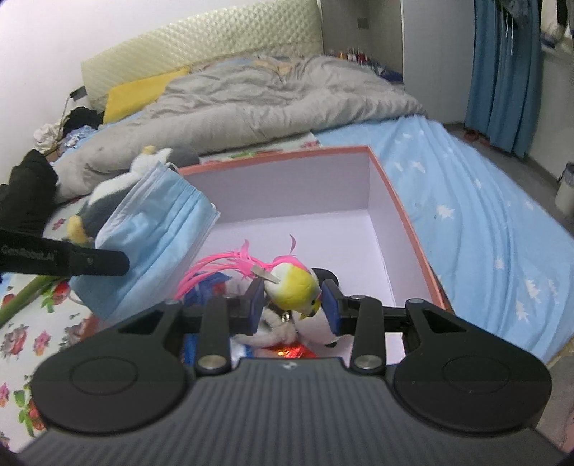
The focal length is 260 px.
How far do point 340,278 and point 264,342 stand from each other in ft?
0.44

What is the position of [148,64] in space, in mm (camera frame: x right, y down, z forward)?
(-1019, -1121, 1461)

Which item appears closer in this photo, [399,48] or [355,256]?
[355,256]

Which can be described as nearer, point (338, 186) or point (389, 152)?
point (338, 186)

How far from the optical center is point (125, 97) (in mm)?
1403

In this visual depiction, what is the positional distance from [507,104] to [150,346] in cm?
226.7

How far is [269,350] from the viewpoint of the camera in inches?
10.11

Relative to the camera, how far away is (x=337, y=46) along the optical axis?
1692mm

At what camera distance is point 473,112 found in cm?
172.0

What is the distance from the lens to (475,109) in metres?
1.69

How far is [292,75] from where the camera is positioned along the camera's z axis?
985 millimetres

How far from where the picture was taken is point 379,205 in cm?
35.2

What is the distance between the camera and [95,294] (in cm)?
15.6

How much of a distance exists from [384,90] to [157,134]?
74.8 centimetres

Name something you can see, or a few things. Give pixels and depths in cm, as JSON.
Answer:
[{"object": "face mask", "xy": [154, 229], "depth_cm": 21.3}, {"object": "small yellow-and-white bird toy", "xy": [292, 283], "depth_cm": 14.4}]

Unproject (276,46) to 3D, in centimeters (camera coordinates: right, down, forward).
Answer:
(-10.5, -123.6, 158.9)

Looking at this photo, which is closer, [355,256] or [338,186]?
[355,256]

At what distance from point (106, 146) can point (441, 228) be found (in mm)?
872
